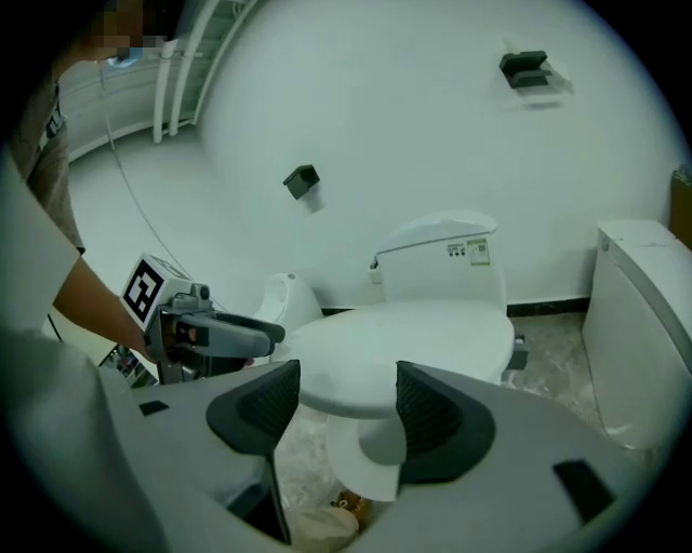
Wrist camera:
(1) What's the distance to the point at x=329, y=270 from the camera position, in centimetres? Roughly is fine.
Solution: 120
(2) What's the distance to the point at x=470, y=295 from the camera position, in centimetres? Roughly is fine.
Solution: 39
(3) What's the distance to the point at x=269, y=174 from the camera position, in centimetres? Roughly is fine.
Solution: 98
